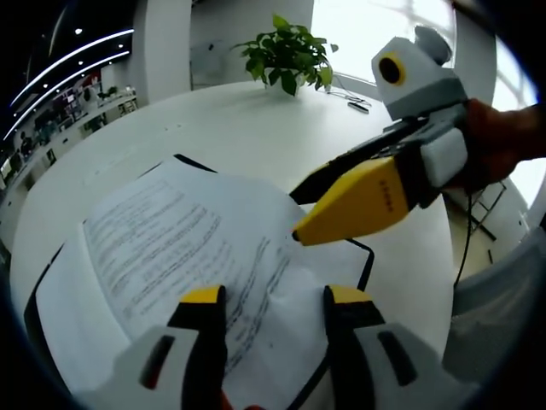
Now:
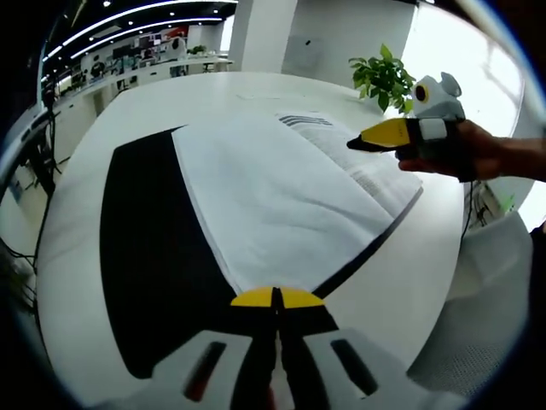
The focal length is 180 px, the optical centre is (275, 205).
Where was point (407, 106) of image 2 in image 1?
[324, 77]
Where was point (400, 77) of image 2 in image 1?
[304, 44]
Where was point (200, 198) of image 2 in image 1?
out of view
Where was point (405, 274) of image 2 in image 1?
out of view
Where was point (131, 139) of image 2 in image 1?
out of view
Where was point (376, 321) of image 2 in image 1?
out of view
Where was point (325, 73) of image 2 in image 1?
[235, 73]
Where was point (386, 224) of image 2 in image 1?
out of view
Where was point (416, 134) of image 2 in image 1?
moved
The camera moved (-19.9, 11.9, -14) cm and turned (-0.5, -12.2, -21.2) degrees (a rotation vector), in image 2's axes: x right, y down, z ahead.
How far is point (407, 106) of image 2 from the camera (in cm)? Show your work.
In image 1: (324, 77)
Lens distortion: too large to triangulate
Depth ≈ 65.2 cm
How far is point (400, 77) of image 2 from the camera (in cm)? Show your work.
In image 1: (304, 44)
Lens distortion: too large to triangulate
Depth ≈ 55.7 cm
